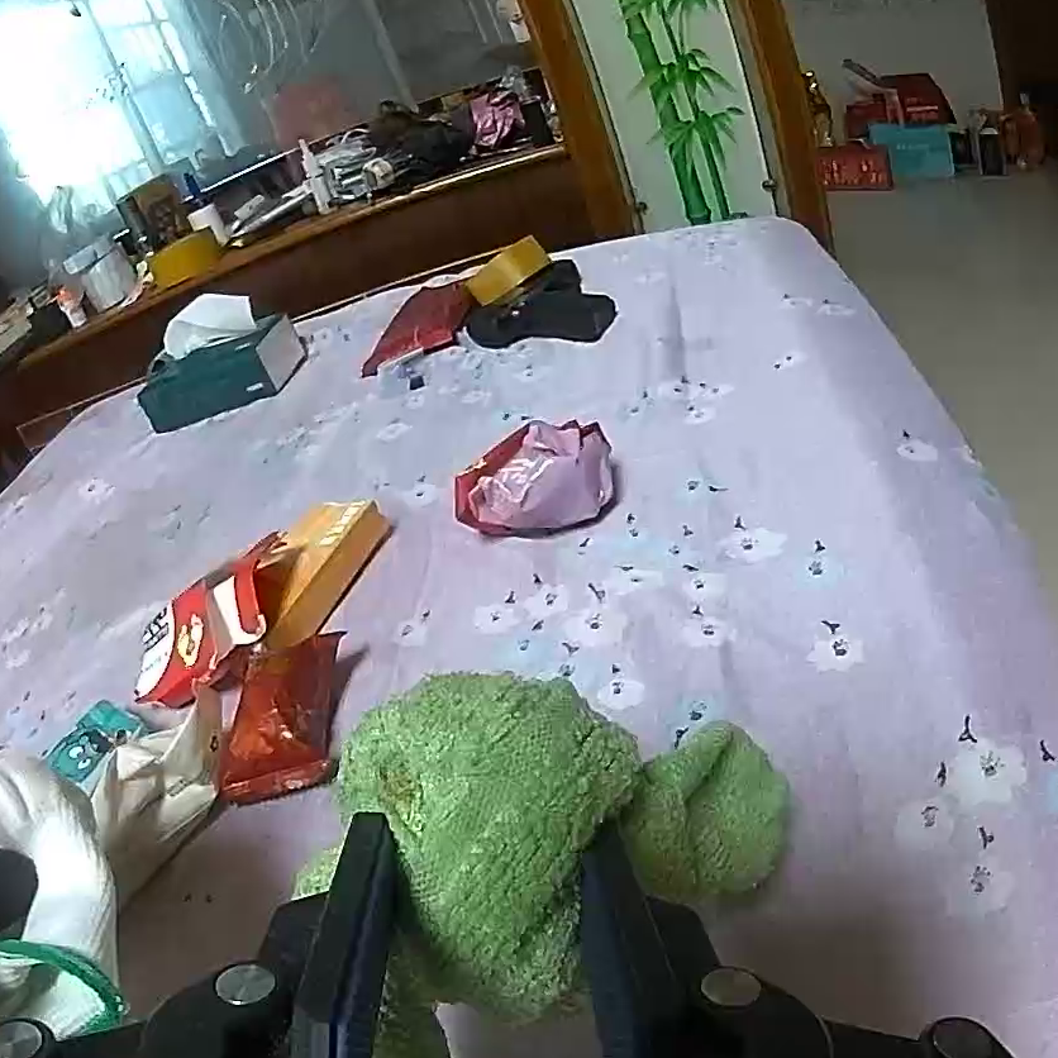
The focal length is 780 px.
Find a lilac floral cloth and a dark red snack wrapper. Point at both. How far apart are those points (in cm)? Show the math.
Lilac floral cloth: at (810, 567), depth: about 28.8 cm
Dark red snack wrapper: at (276, 751), depth: about 28.4 cm
Gap across the image: about 21.9 cm
Depth gap = 28.8 - 28.4 = 0.4 cm
Straight-line distance = sqrt(gap across the image^2 + depth gap^2) = sqrt(21.9^2 + 0.4^2) = 21.9 cm
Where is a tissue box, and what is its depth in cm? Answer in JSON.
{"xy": [234, 373], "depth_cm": 65.1}
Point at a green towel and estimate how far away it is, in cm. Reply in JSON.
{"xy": [494, 778], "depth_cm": 11.7}
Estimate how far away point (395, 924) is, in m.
0.109
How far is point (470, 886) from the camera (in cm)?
10.9
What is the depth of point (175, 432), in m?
0.689
